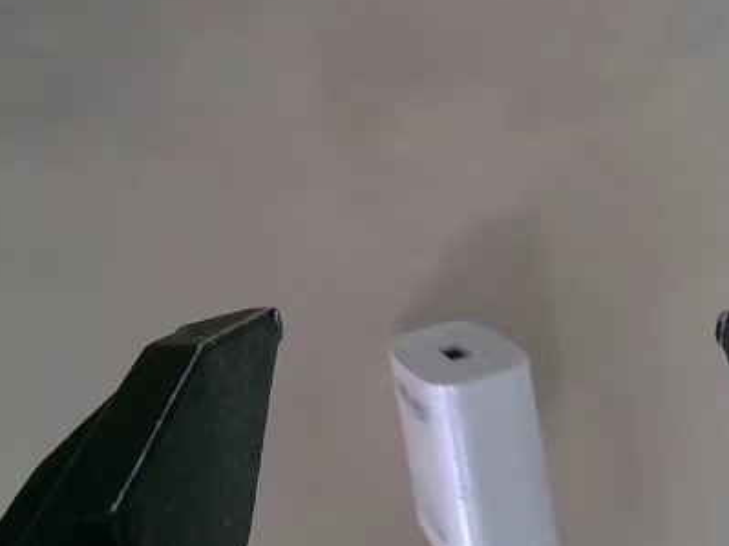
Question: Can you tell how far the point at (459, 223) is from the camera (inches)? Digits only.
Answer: 7.1

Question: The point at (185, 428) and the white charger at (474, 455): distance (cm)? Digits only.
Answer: 9.3

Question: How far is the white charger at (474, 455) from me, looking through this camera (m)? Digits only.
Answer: 0.153

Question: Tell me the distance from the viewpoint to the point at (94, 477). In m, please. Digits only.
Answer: 0.065

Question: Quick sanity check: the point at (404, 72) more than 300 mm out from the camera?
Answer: No

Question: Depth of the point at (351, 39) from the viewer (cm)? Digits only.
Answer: 16.4

